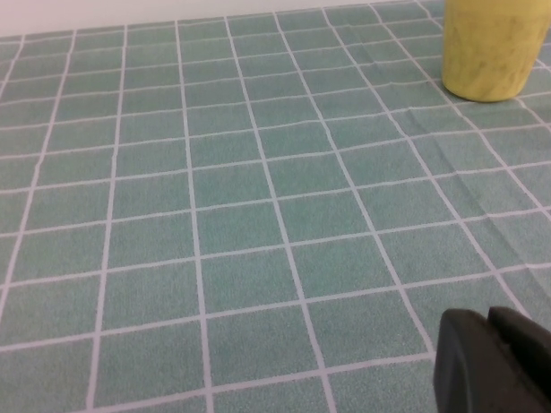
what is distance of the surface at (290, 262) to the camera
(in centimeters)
Estimated at 29.5 centimeters.

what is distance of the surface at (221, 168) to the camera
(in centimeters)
Estimated at 36.5 centimeters.

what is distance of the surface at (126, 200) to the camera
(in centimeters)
Estimated at 34.2 centimeters.

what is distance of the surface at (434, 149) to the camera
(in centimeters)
Estimated at 37.3 centimeters.

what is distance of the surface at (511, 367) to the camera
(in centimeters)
Estimated at 8.6 centimeters.

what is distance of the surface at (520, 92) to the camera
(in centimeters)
Estimated at 42.5 centimeters.

